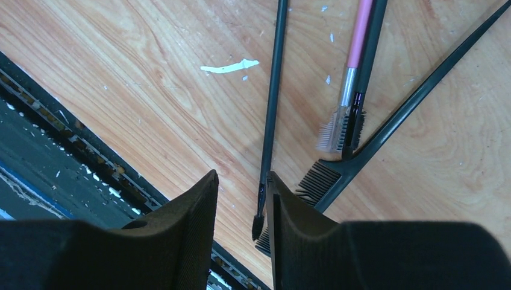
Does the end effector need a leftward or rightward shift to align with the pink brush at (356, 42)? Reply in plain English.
Relative to the gripper, the pink brush at (356, 42) is on the right.
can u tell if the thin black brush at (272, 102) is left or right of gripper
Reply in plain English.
For alignment with the thin black brush at (272, 102), the direction of travel is right.
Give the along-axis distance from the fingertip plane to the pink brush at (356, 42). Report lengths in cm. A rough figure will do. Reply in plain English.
Depth-wise, along the approach, the pink brush at (356, 42) lies in front of the fingers by 4 cm.
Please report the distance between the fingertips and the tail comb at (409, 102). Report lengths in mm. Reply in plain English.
The gap from the gripper tips to the tail comb at (409, 102) is around 98 mm.
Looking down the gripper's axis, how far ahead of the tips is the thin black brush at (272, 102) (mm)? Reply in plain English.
Measured along the approach axis, the fingertips are short of the thin black brush at (272, 102) by 32 mm.
